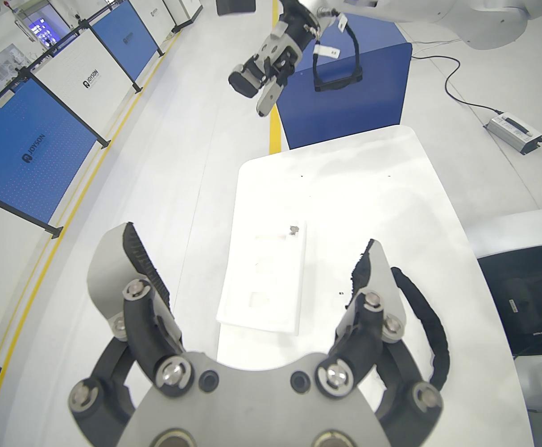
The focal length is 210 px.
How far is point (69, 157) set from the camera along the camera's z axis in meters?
2.41

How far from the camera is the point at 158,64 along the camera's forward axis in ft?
13.59

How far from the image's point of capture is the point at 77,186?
8.215ft

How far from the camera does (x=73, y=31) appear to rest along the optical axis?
2505mm

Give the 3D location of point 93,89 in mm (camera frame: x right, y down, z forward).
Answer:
(-2534, -1925, 2806)

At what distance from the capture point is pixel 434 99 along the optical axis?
5.088 feet

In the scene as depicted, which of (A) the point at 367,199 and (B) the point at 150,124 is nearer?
(A) the point at 367,199

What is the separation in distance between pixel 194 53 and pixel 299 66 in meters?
4.21

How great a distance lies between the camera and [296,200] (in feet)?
2.23

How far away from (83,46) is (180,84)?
4.599 ft

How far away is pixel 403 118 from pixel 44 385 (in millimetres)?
3174

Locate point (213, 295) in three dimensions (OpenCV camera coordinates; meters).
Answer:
(-0.345, 0.427, 1.239)

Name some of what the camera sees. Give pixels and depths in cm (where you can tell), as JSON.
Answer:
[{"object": "grey power adapter", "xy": [515, 134]}, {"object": "blue cabinet", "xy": [341, 94], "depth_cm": 70.0}]

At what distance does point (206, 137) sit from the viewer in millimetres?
2150

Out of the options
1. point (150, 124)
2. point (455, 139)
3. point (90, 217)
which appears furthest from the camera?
point (150, 124)

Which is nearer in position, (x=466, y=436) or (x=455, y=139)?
(x=466, y=436)

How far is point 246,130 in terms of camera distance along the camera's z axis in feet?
6.54

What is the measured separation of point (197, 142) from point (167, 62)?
3.26 metres
